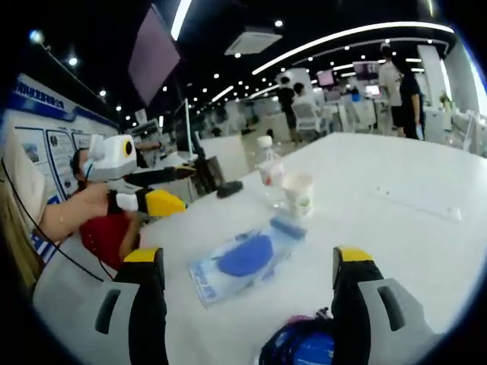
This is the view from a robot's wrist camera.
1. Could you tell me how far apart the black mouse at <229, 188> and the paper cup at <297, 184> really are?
The real-world distance between the black mouse at <229, 188> and the paper cup at <297, 184> is approximately 27.9 centimetres.
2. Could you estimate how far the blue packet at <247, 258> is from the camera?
In this image, the depth of the blue packet at <247, 258> is roughly 26.1 centimetres.
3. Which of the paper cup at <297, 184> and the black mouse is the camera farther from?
Comparing the black mouse and the paper cup at <297, 184>, the more distant object is the black mouse.
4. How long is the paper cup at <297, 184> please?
The object referred to as the paper cup at <297, 184> is roughly 9.4 centimetres long.
